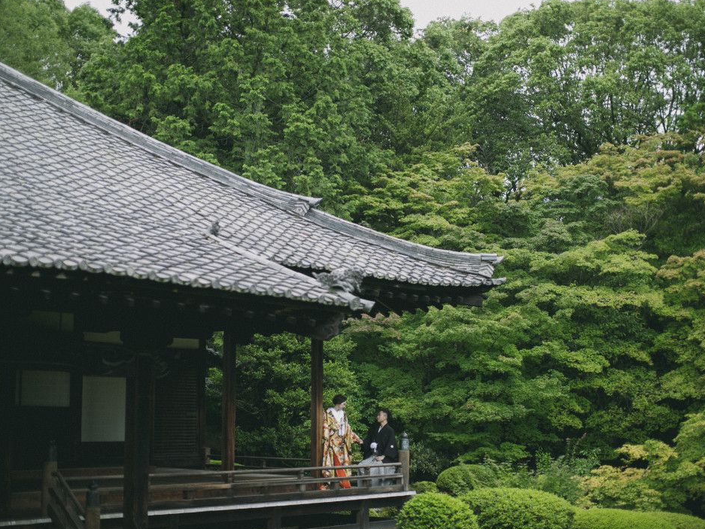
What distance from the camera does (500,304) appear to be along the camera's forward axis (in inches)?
689

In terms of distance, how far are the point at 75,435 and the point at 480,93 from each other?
21.0m

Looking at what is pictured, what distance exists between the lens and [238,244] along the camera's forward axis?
26.6ft

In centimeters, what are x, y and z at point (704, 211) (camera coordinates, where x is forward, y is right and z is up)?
(1755, 917, 139)

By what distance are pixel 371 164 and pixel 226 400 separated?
1425 centimetres

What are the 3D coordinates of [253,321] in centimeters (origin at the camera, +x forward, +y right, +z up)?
(736, -106, -62)

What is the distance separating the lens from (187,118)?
20.1 meters

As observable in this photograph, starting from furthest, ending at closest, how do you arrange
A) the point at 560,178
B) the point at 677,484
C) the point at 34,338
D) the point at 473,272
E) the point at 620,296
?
1. the point at 560,178
2. the point at 620,296
3. the point at 677,484
4. the point at 473,272
5. the point at 34,338

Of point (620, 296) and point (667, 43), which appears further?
point (667, 43)

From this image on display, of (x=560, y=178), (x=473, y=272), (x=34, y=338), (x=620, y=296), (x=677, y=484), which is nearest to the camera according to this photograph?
(x=34, y=338)

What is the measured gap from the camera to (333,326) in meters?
6.66

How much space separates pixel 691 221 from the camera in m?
17.6

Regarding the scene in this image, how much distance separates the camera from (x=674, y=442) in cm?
1568

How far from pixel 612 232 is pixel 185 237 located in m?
14.3

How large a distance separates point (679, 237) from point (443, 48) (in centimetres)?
1390

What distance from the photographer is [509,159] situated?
25.0 metres

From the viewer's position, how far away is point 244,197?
10135mm

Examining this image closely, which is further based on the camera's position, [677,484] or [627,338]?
[627,338]

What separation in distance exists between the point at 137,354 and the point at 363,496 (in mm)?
4113

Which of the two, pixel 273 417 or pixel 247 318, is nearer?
pixel 247 318

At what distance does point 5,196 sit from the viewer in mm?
7006

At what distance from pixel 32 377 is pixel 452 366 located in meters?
11.2

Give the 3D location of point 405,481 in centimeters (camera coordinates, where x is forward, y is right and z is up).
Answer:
(941, 74, -300)
